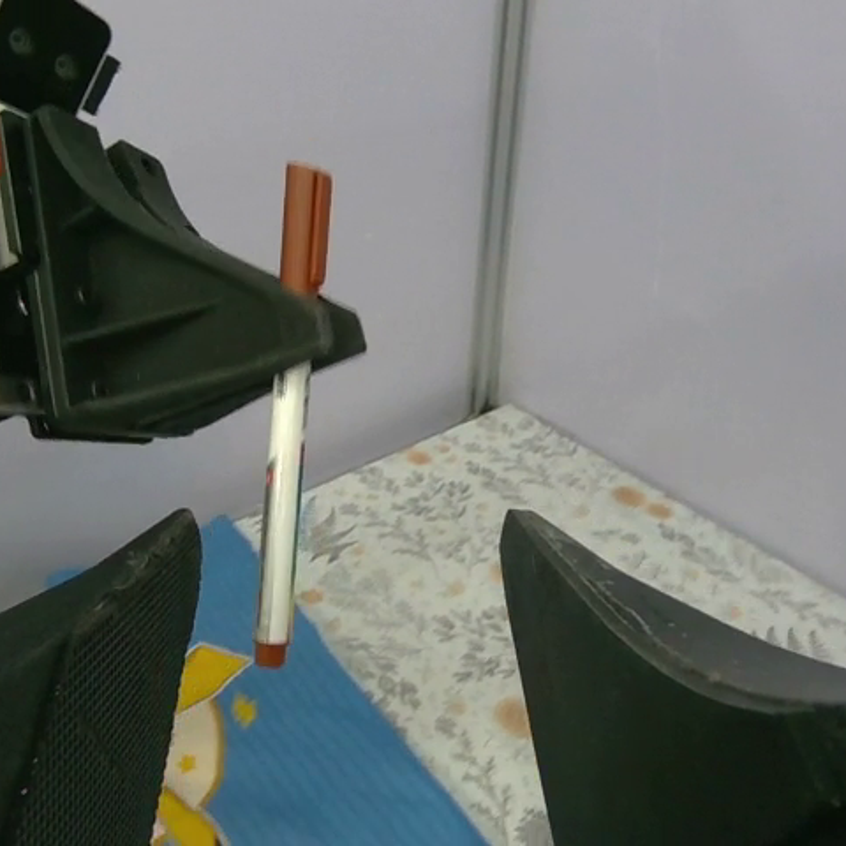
> what's the side-to-side gap from the fingers to the marker
The lateral shift required before the jaws line up with the marker is 1.4 centimeters to the left.
> how far ahead of the gripper tips is the marker along its axis
Counting only the direction the gripper points, the marker is ahead of the jaw tips by 10.6 centimeters.
